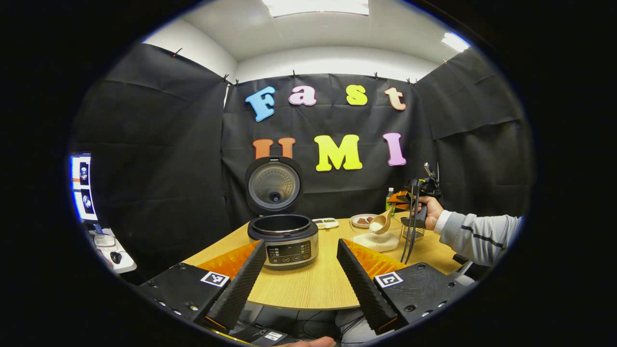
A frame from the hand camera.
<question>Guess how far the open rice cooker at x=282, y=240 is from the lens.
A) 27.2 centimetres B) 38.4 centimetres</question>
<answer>B</answer>
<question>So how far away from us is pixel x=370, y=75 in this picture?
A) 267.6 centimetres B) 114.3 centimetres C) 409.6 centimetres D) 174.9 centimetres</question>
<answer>B</answer>
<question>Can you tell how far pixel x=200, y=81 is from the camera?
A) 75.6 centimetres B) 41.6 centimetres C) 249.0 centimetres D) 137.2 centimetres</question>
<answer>A</answer>
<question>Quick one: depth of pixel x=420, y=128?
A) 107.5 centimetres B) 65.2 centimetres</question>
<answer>A</answer>
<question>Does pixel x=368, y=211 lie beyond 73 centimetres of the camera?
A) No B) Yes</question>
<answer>B</answer>
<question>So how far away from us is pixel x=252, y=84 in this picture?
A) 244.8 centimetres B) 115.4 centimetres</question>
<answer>B</answer>
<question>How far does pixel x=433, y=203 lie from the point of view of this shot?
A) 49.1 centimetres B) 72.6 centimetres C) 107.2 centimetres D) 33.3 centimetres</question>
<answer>D</answer>
